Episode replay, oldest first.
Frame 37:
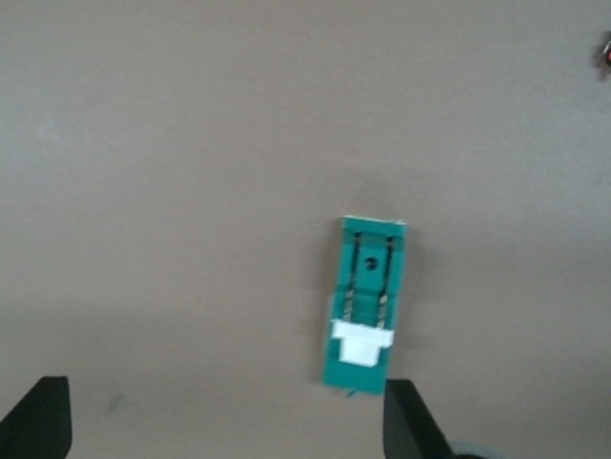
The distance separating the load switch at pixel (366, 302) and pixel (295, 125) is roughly 14.5 centimetres.
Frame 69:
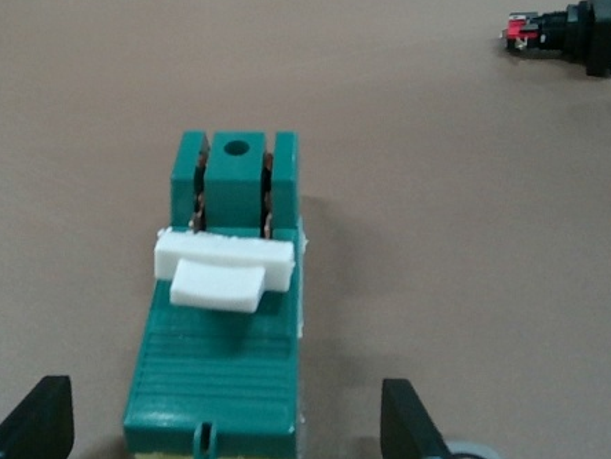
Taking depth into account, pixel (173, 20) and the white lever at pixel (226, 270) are 28.5 centimetres apart.
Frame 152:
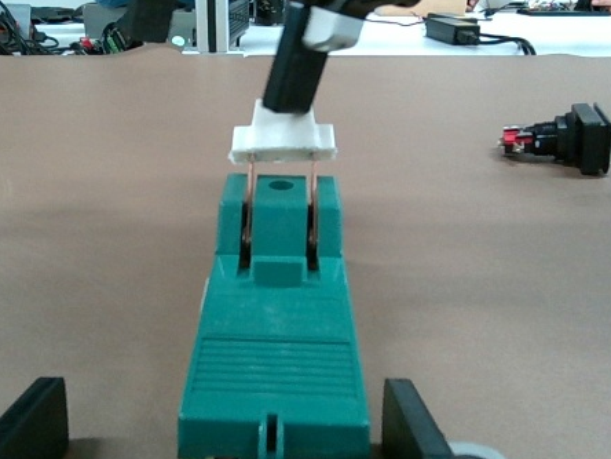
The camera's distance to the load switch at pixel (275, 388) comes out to 12.7 centimetres.
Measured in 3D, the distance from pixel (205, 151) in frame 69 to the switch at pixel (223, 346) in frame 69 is 7.2 centimetres.
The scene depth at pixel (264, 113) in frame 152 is 21.4 centimetres.
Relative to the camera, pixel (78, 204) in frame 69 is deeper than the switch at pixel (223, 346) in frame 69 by 8.3 centimetres.
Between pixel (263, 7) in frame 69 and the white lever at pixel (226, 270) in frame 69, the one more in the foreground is the white lever at pixel (226, 270) in frame 69.
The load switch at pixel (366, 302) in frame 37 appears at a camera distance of 36.5 centimetres.
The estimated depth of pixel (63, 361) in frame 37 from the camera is 42.1 centimetres.
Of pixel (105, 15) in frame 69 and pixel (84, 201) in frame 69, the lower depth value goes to pixel (84, 201) in frame 69.
